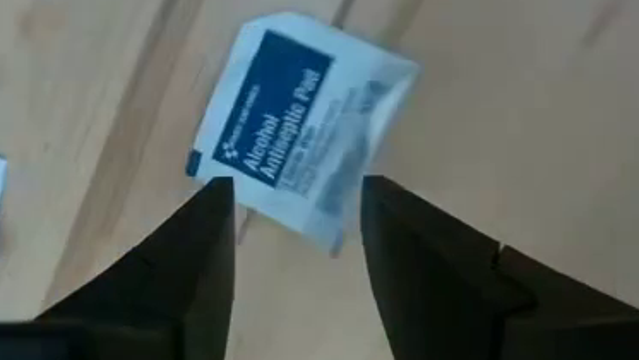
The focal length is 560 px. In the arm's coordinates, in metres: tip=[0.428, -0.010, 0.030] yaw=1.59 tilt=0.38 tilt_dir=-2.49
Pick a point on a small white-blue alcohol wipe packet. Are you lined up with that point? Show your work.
Small white-blue alcohol wipe packet: at (312, 90)
Going straight down, the gripper lands at: (328, 182)
Error right in the image ~ -0.004 m
Error up in the image ~ 0.022 m
Image right, in the arm's axes = (cos(yaw), sin(yaw)) = (cos(1.59), sin(1.59)) = (-0.019, 1.000)
Image up, in the arm's axes = (-sin(yaw), cos(yaw)) = (-1.000, -0.019)
Move = error right * image right + error up * image up = -0.004 * (-0.019, 1.000) + 0.022 * (-1.000, -0.019) = (-0.022, -0.004) m
Target = tip + move = (0.428, -0.010) + (-0.022, -0.004) = (0.406, -0.014) m
Length of the move = sqrt((-0.022)**2 + (-0.004)**2) = 0.022 m
Lined up (within 0.02 m)? 0.022 >= 0.02, so no
